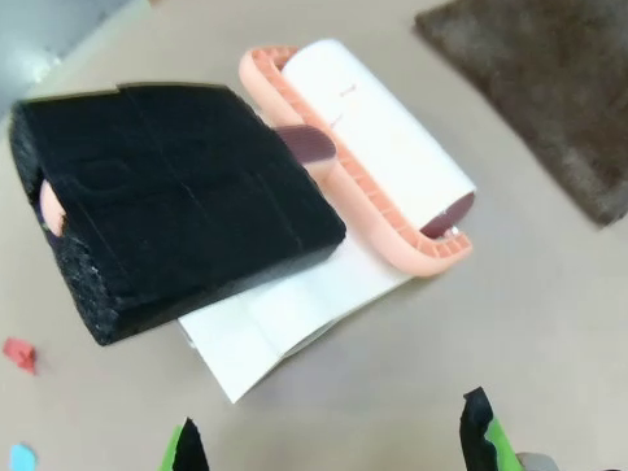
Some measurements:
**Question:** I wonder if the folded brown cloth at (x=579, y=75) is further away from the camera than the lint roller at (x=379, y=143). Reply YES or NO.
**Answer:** YES.

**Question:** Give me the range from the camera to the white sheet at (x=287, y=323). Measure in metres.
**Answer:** About 0.154 metres.

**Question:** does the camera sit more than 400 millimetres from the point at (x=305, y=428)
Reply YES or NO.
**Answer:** NO.

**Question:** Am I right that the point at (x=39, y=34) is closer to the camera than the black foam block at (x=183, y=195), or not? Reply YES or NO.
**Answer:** NO.

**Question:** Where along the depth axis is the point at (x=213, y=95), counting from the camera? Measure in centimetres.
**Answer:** About 16.2 centimetres.

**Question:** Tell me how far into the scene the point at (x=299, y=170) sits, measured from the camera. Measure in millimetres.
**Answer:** About 162 millimetres.

